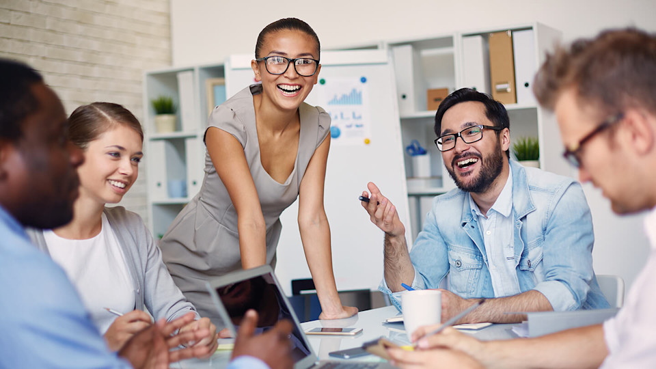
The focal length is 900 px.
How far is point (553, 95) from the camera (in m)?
1.502
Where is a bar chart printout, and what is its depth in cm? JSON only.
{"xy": [346, 108], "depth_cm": 346.4}
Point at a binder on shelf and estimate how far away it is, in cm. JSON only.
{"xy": [524, 65], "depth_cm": 335.4}
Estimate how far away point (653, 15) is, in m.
3.328
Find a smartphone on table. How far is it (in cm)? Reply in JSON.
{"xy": [334, 331], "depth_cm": 187.9}
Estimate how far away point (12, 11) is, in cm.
359.6
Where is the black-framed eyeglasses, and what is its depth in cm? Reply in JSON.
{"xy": [464, 135], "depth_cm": 227.3}
